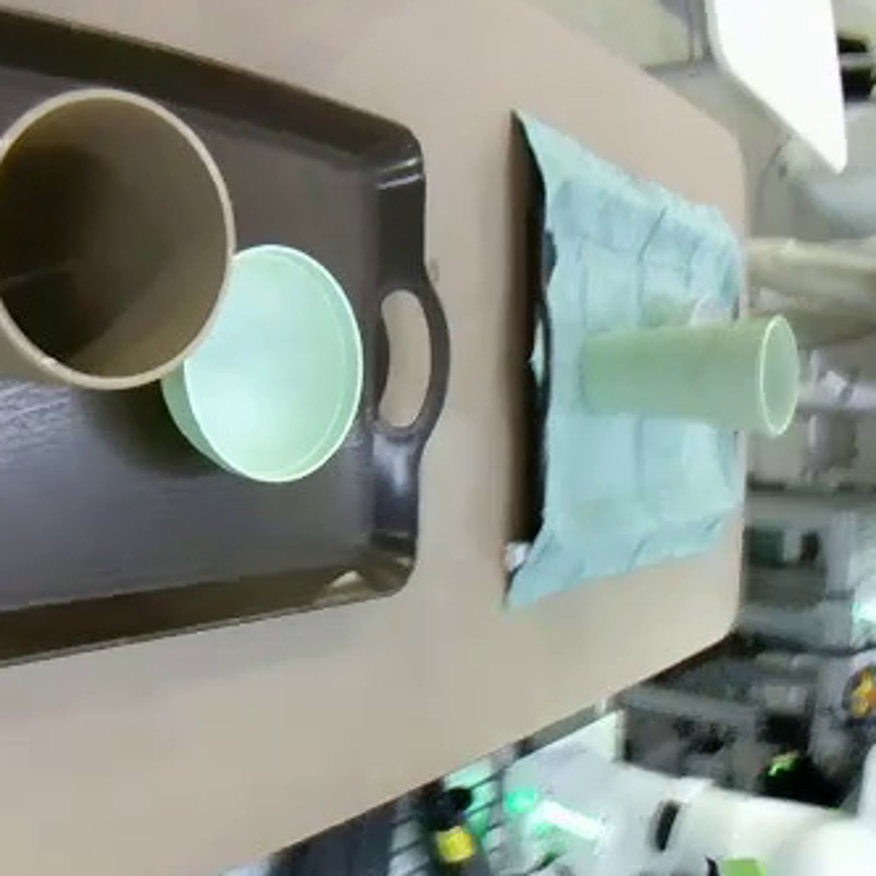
Query: If a spotlight sweeping sideways lit the tan cup at (67, 259) first and then the sage green cup at (719, 374), which way was it moving, right or left?
Result: right
Query: Which of the tan cup at (67, 259) or the sage green cup at (719, 374) could a straight wire from the camera reach using the shorter length?
Result: the tan cup
Query: With x counting up from the image's left edge, would assigning the tan cup at (67, 259)'s x to the sage green cup at (719, 374) by mistake give an x that is too small or too large?
Result: too small
Query: If an ultrasonic sensor beside the lens pinged both, which echo would return last: the sage green cup at (719, 374) or the tan cup at (67, 259)?
Result: the sage green cup
